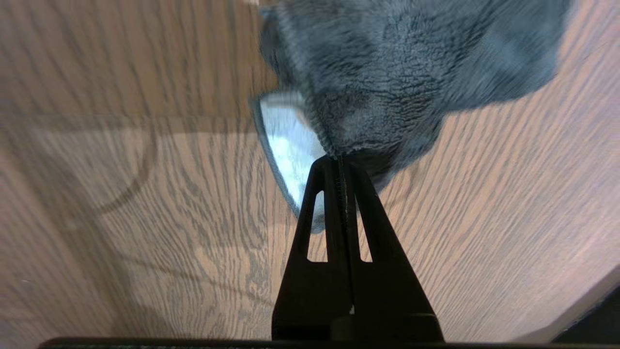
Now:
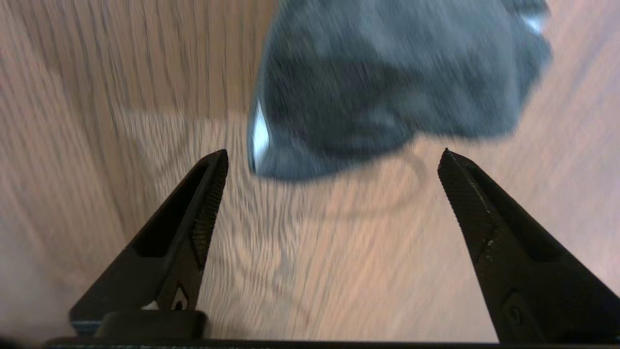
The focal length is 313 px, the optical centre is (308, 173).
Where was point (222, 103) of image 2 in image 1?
[138, 95]
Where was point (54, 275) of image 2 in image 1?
out of view
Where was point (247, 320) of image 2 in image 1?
[227, 332]
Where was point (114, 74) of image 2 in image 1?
out of view
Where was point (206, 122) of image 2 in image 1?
[124, 120]
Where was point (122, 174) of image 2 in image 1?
[38, 193]
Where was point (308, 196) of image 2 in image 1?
[267, 193]
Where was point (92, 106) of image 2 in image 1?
out of view
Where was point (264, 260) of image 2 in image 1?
[231, 267]
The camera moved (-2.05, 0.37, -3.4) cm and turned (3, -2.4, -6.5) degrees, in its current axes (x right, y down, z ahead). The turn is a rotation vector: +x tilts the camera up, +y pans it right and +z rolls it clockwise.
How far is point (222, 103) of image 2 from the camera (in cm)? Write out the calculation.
Same point in image 1: (138, 95)
Lens distortion: small
With the camera's turn undone = (138, 95) rotated by (-3, 2.4, 6.5) degrees = (165, 96)
Shift in x = 165 − 222 = -57 px
Pixels from centre = 165 − 308 = -143 px
Depth = (focal length × move right − pixels from centre × move ahead) / shift = (313 × (-2.05) − (-143) × (-3.4)) / (-57) = (-641.65 − 486.2) / (-57) = -1127.85 / (-57) = 19.8 cm
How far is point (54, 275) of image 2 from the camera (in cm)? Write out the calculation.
Same point in image 1: out of view, so can't triangulate
Depth ≈ 29.9 cm
